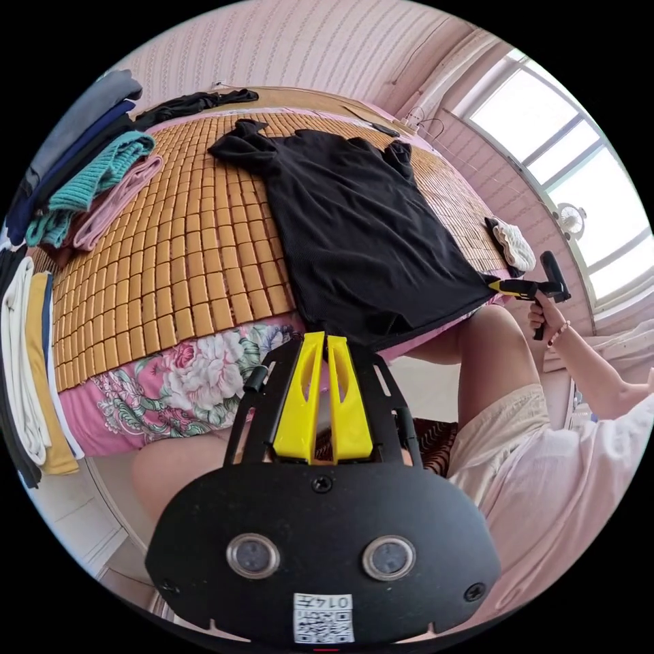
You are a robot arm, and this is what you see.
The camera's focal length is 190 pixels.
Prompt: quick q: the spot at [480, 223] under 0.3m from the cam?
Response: No.

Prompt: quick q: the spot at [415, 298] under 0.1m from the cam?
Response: No.

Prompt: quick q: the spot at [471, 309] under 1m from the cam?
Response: Yes.

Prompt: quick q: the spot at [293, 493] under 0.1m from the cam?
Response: Yes.

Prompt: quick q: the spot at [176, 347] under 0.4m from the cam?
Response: Yes.

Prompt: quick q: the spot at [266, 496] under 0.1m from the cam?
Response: Yes.

